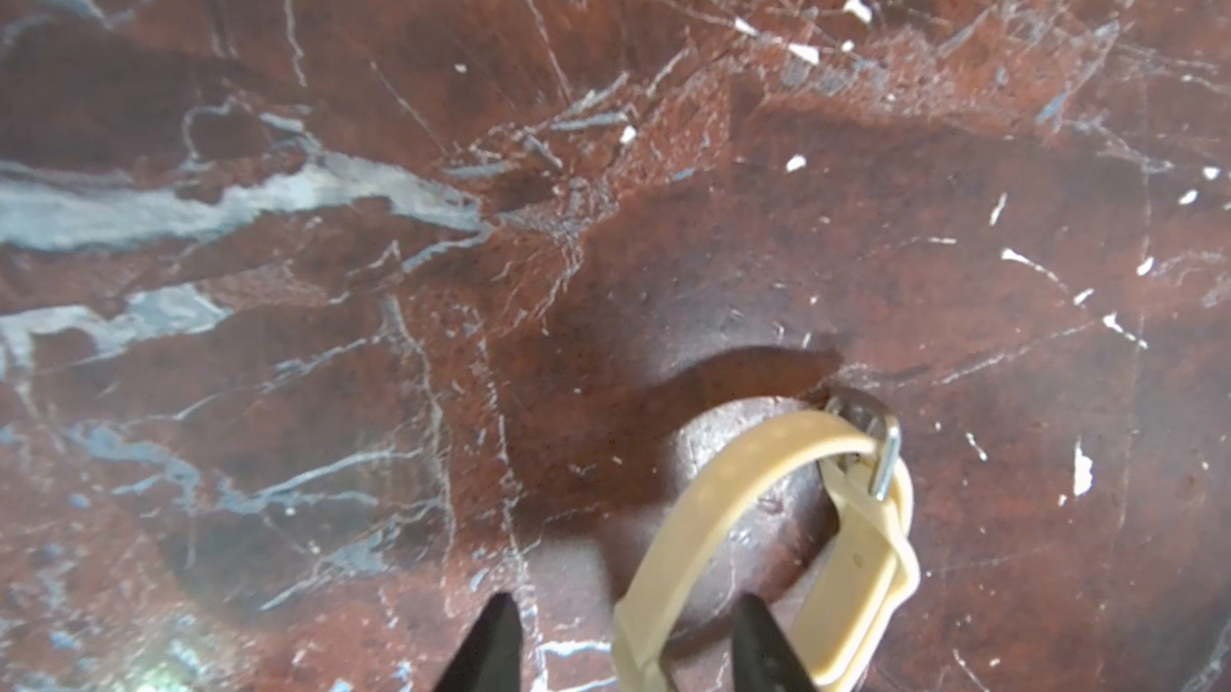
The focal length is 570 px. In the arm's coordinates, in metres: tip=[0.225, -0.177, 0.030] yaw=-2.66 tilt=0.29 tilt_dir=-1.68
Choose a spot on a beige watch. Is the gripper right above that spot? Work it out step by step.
Beige watch: pixel (869, 572)
Going straight down, the gripper lands at: (631, 621)
Gap right in the image ≈ 0.048 m
Gap up in the image ≈ -0.003 m
Image right, in the arm's axes = (cos(yaw), sin(yaw)) = (cos(-2.66), sin(-2.66)) = (-0.886, -0.463)
Image up, in the arm's axes = (-sin(yaw), cos(yaw)) = (0.463, -0.886)
Move = gap right * image right + gap up * image up = 0.048 * (-0.886, -0.463) + (-0.003) * (0.463, -0.886) = (-0.044, -0.020) m
New position = tip + move = (0.225, -0.177) + (-0.044, -0.020) = (0.181, -0.197) m
Distance to move = sqrt((-0.044)^2 + (-0.020)^2) = 0.048 m
Lined up (within 0.02 m)? 0.048 >= 0.02, so no
